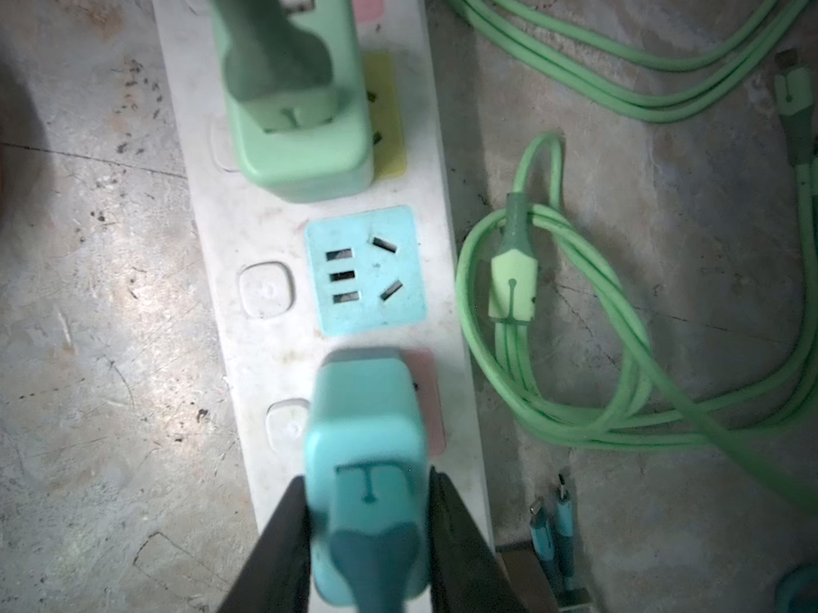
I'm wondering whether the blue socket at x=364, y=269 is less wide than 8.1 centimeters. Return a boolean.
True
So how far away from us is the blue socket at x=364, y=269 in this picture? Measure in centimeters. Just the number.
12.1
